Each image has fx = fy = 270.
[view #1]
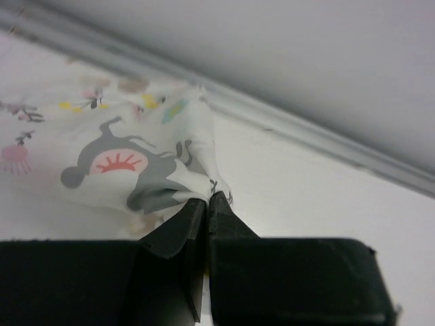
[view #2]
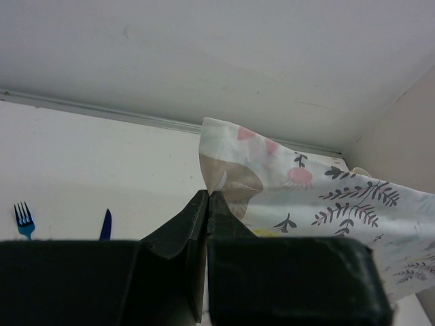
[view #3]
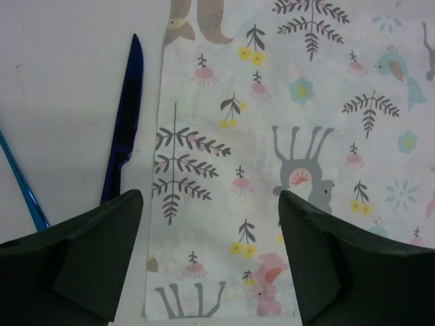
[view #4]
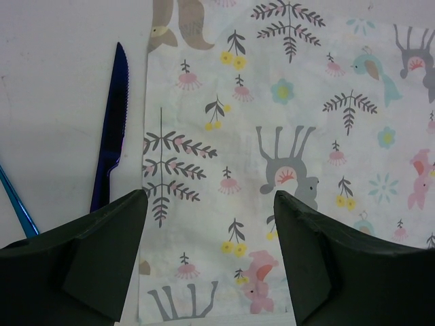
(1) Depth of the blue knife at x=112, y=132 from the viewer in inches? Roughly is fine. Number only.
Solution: 10
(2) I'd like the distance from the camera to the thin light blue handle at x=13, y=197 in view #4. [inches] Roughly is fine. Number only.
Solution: 9
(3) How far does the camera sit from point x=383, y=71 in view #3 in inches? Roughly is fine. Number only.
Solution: 11
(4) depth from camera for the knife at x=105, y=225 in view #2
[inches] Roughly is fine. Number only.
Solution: 20
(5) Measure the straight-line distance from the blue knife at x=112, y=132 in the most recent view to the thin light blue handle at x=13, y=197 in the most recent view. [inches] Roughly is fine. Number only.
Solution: 4
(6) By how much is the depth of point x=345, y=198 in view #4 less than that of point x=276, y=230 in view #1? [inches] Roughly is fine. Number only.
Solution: 4
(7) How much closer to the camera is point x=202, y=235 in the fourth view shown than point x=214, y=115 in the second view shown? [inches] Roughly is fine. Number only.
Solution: 22
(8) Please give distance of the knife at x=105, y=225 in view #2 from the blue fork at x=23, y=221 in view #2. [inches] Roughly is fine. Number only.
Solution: 5
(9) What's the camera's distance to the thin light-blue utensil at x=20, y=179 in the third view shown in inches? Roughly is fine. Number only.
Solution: 9
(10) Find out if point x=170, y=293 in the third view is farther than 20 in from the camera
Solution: no
